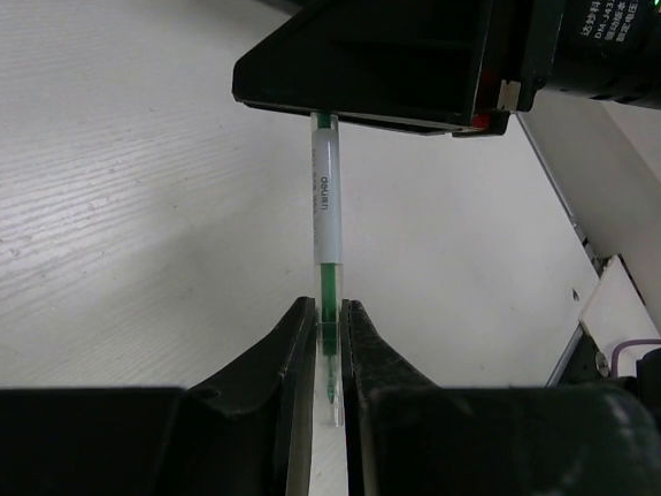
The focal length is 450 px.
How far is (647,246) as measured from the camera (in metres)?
0.627

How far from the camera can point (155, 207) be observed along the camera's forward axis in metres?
0.265

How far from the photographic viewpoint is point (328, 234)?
14.4cm

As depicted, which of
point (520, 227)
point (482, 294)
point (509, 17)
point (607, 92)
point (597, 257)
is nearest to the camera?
point (509, 17)

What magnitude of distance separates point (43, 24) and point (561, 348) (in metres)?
0.538

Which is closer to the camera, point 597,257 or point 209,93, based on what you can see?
point 209,93

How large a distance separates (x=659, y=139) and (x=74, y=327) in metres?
0.679

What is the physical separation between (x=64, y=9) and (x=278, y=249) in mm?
188

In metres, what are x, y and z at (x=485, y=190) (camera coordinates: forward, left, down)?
(0.493, -0.172, -0.064)

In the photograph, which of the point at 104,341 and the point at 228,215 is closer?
the point at 104,341

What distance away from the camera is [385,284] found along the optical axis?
35.8 cm

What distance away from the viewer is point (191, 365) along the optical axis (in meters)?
0.250

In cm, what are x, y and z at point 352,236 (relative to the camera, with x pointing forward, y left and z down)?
(35.2, -1.7, -0.9)

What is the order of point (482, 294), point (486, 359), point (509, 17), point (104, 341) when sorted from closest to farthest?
point (509, 17), point (104, 341), point (486, 359), point (482, 294)

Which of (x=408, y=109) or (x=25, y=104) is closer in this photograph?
(x=408, y=109)

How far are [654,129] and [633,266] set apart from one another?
0.201 metres

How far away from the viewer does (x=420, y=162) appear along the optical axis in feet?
1.427

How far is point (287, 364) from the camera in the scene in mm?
89

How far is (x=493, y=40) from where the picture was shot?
14.7 cm

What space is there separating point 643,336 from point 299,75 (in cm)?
67.9

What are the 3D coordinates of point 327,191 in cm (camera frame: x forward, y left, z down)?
(14.5, 0.1, -1.8)

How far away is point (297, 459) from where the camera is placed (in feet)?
0.259

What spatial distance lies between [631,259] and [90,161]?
70.4 cm
